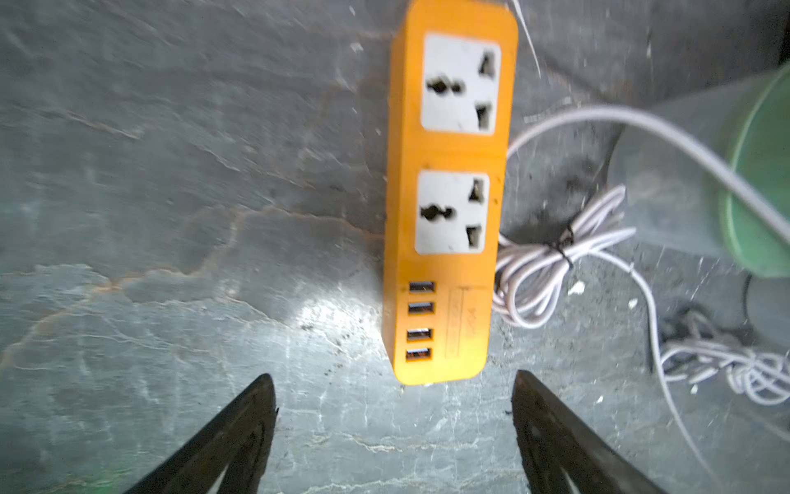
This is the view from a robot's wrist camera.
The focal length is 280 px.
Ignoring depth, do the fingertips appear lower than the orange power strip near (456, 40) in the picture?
Yes.
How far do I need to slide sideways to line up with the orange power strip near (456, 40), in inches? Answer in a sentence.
Lining my fingers up with the orange power strip near (456, 40) takes a sideways move of 1.0 in right.
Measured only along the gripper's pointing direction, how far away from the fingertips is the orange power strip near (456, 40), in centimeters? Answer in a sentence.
The along-axis distance from the fingertips to the orange power strip near (456, 40) works out to 7.3 cm.
